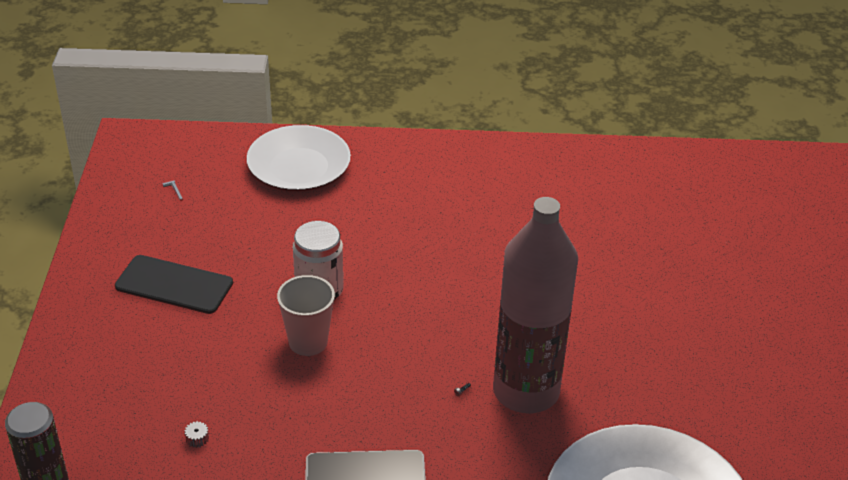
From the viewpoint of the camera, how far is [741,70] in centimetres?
382.5

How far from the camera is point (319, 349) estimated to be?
1744 mm

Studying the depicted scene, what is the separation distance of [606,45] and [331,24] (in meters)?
0.827

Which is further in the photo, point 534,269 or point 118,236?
point 118,236

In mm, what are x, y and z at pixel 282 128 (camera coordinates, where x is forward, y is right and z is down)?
(2083, -225, -177)

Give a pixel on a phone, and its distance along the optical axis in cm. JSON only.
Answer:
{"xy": [174, 284], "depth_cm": 183.0}

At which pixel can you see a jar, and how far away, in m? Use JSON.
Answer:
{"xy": [319, 253], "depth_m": 1.754}

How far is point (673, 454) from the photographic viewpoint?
161.9cm

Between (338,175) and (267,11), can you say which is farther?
(267,11)

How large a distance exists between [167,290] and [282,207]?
0.240 m

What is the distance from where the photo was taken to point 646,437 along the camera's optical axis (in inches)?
64.24

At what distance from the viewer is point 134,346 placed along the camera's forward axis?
1.751m

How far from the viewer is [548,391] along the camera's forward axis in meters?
1.661

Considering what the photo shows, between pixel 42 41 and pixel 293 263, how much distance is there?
2265mm

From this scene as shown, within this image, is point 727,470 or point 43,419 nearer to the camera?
point 43,419

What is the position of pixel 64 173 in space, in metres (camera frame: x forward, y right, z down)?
(3.394, -0.930, -0.172)

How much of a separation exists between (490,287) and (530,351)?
0.261m

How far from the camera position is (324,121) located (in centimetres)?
359.0

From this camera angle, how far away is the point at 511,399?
1671 millimetres
